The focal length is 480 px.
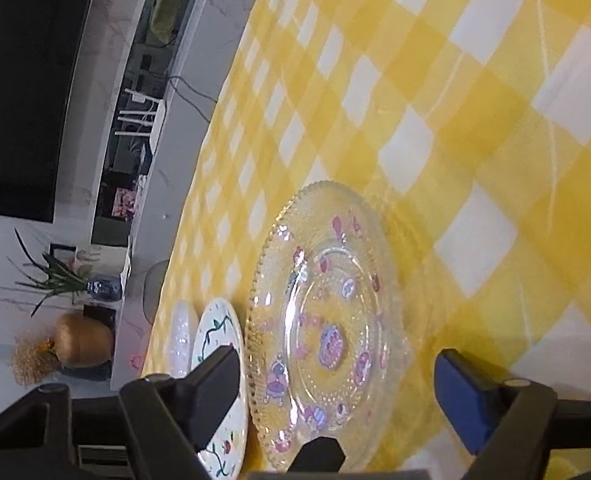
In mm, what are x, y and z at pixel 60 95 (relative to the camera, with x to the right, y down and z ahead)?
(-866, -521, 1579)

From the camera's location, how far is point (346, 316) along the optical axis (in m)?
0.208

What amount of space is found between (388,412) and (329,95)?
6.60 inches

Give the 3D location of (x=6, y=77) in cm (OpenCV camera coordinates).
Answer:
(-105.3, -57.7, 145.9)

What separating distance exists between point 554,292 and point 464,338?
0.122ft

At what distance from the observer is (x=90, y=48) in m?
1.577

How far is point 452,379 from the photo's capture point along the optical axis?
0.385 ft

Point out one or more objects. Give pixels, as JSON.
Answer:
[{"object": "glass plate", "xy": [324, 325]}, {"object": "Fruity plate", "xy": [215, 340]}]

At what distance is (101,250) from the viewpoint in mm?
2101

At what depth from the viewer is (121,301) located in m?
2.121

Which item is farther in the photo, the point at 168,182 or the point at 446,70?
the point at 168,182

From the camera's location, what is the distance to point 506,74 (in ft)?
0.462

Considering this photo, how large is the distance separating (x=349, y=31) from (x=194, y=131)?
4.860 feet

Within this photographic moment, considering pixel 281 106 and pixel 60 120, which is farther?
pixel 60 120

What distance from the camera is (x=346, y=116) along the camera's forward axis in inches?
9.34

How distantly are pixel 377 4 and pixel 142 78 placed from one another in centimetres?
166.8

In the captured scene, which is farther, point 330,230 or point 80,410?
point 330,230

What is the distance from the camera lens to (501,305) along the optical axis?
0.134m
